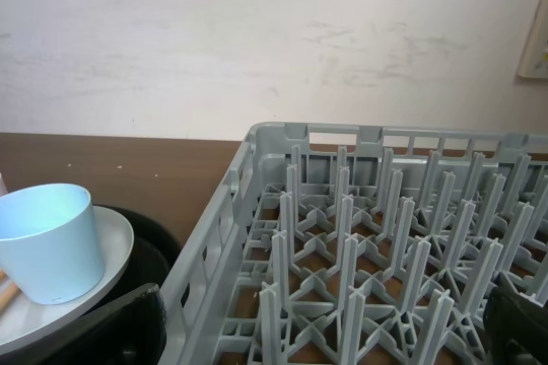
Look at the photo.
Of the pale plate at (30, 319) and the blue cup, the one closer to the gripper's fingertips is the blue cup.
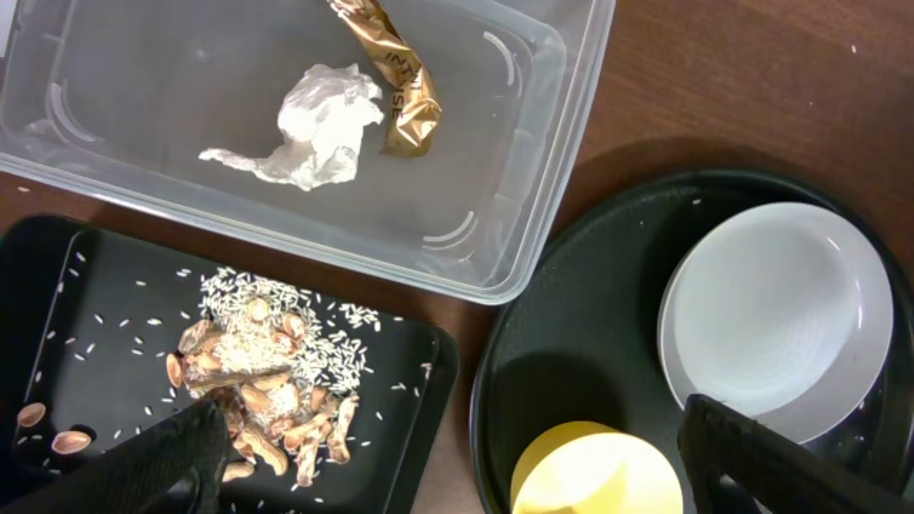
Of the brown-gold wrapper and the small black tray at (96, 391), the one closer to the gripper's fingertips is the brown-gold wrapper.
